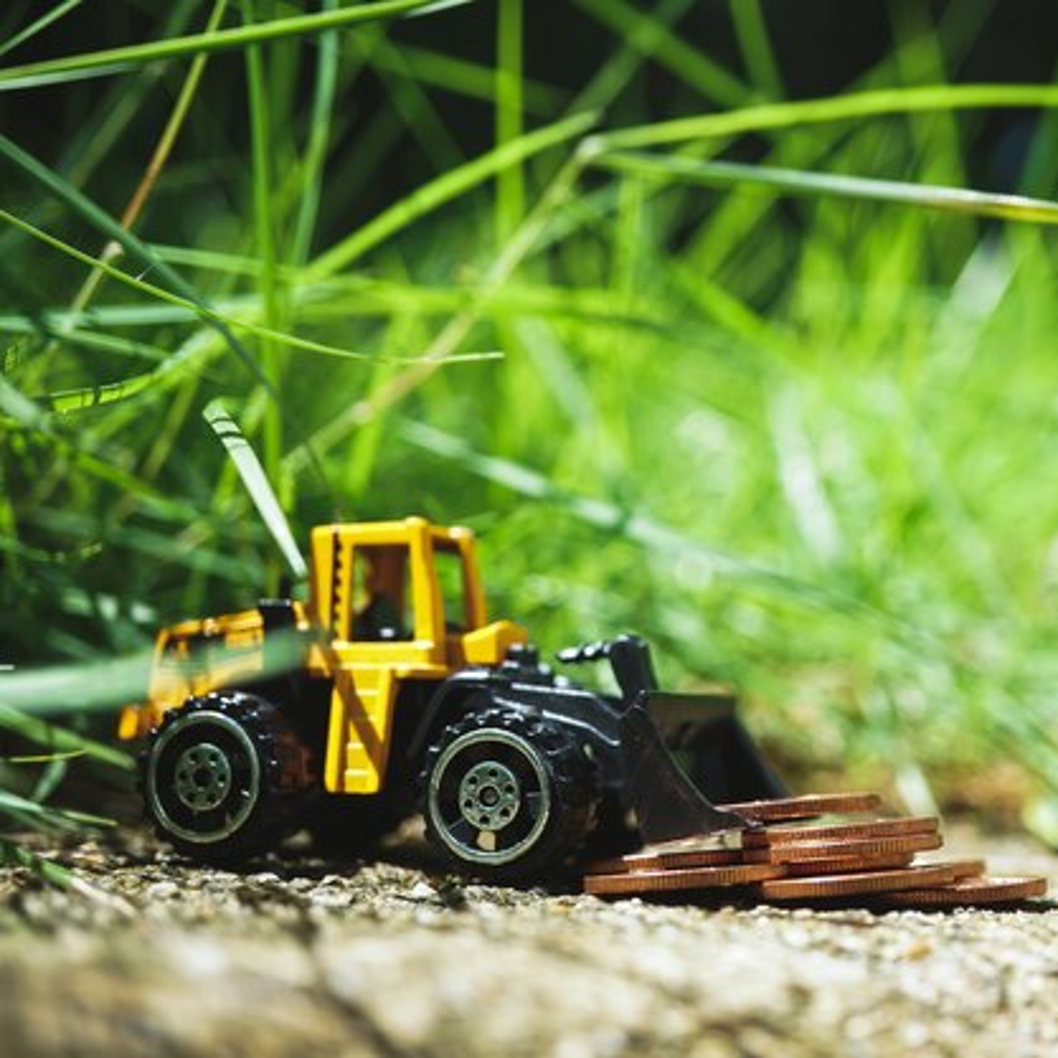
Tell me the distance from the viewpoint to the copper coin at column 681, row 879. No need to be exact. Spell it out.
twenty-two centimetres
Is the surface at column 1033, row 569 more in the foreground than the stack of coin at column 813, row 861? Yes or no?
no
From where this photo was taken, how far away is the surface at column 693, row 828? No need to be exact. Spell it out.
twenty-two centimetres
